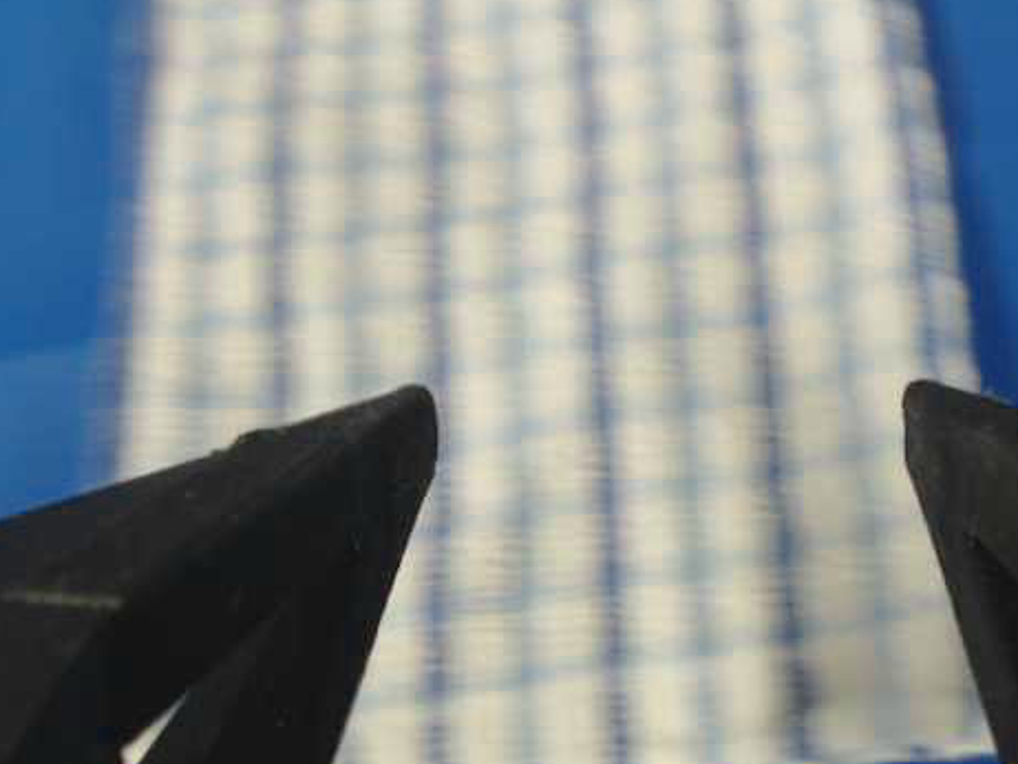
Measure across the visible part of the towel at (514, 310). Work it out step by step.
Physical size ≈ 13.8 cm
Edges: (132, 320), (968, 300)
Apparent size = sqrt((968 - 132)^2 + (320 - 300)^2) = 836 px
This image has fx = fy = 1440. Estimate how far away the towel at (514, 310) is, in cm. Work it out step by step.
Depth = focal length * physical size / apparent size = 1440 * 13.8 / 836 = 23.8 cm
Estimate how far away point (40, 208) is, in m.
0.253
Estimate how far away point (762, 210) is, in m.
0.233
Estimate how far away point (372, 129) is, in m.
0.248
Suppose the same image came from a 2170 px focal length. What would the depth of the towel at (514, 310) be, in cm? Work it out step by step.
Depth = focal length * physical size / apparent size = 2170 * 13.8 / 836 = 35.8 cm
